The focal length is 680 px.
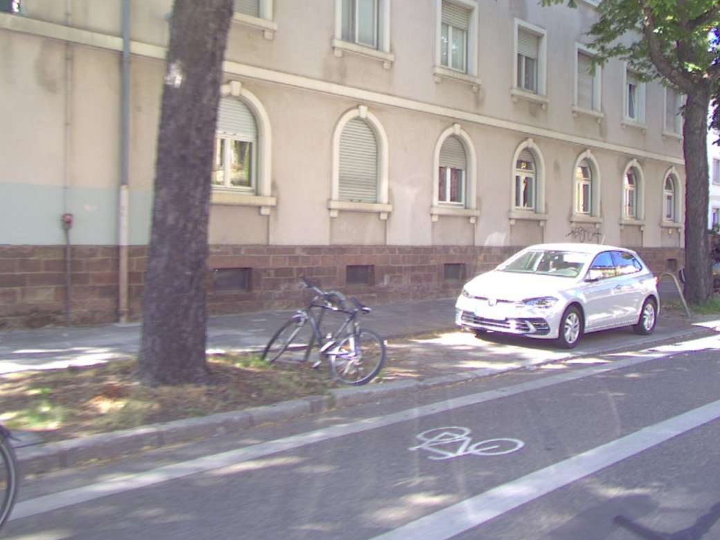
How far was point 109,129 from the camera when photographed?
9886 millimetres

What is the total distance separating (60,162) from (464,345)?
6.22 metres

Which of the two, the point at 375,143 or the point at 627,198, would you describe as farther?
the point at 627,198

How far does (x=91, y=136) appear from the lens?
9720mm

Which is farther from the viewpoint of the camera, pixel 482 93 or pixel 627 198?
pixel 627 198

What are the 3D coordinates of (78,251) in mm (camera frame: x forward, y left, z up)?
(9603, 4057, 256)

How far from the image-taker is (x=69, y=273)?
948 centimetres

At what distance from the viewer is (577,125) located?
19505 millimetres

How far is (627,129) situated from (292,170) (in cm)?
1349

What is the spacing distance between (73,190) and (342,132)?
18.0 ft

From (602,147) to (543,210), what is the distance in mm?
3700

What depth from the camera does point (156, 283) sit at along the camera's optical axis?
603 centimetres

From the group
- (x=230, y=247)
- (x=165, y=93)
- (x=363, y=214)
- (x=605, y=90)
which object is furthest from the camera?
(x=605, y=90)

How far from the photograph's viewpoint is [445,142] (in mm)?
15638

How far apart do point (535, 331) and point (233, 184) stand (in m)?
5.52

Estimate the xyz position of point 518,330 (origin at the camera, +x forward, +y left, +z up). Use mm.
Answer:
(9729, -2181, -798)

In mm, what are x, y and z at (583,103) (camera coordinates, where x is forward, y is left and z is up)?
(19435, -6220, 4493)

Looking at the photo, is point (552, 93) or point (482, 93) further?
point (552, 93)

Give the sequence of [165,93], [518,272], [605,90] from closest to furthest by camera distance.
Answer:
[165,93]
[518,272]
[605,90]

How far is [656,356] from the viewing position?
947cm

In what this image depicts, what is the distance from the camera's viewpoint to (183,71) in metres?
5.81

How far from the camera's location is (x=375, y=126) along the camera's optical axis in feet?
45.7

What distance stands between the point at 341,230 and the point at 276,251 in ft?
5.54
